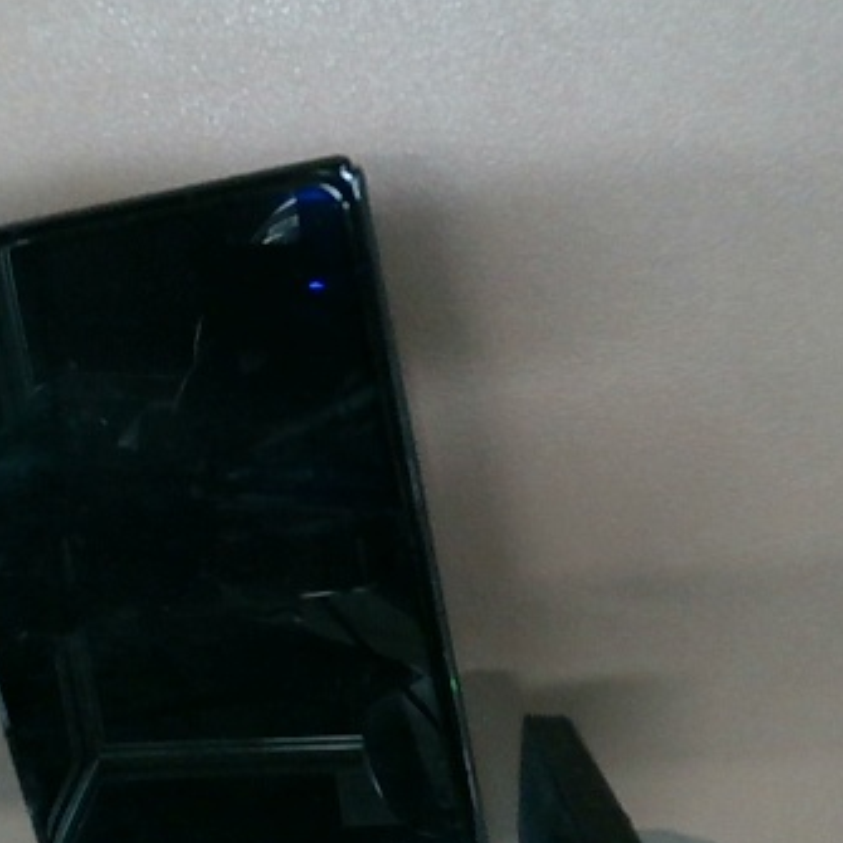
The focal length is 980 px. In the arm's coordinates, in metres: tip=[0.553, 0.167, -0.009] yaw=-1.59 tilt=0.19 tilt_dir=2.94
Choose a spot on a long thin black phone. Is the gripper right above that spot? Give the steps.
Long thin black phone: pixel (152, 386)
Where the gripper would land: (236, 735)
Gap right in the image ≈ -0.006 m
Gap up in the image ≈ 0.068 m
Image right, in the arm's axes = (cos(yaw), sin(yaw)) = (cos(-1.59), sin(-1.59)) = (-0.019, -1.000)
Image up, in the arm's axes = (-sin(yaw), cos(yaw)) = (1.000, -0.019)
Move = gap right · image right + gap up · image up = -0.006 · (-0.019, -1.000) + 0.068 · (1.000, -0.019) = (0.068, 0.005) m
Goal = tip + move = (0.553, 0.167) + (0.068, 0.005) = (0.621, 0.172) m
Distance to move = √(0.068² + 0.005²) = 0.068 m
Lined up (within 0.02 m)? 0.068 ≥ 0.02, so no
